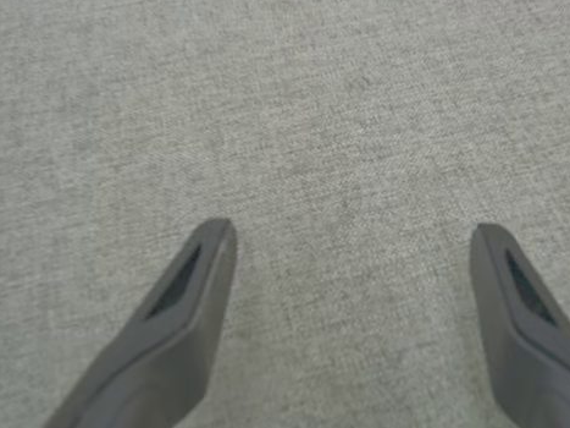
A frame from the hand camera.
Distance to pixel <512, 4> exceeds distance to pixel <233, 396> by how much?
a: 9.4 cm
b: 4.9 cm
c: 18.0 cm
b
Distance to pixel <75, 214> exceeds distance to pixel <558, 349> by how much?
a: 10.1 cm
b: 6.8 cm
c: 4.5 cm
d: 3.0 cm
b
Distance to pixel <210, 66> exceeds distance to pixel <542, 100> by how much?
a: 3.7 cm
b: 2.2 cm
b
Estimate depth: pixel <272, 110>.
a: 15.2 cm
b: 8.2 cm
a
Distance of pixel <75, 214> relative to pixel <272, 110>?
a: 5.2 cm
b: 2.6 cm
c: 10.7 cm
a
